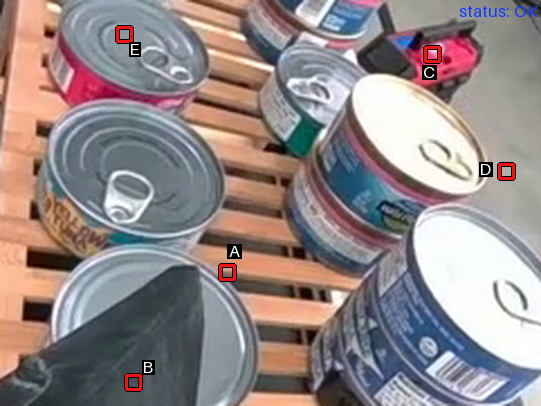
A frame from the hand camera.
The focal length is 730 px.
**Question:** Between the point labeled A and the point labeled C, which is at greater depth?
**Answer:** the point labeled C

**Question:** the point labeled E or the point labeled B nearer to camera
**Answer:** the point labeled B

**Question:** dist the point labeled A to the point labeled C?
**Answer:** approx. 1.882 m

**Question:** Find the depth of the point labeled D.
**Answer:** approx. 2.614 m

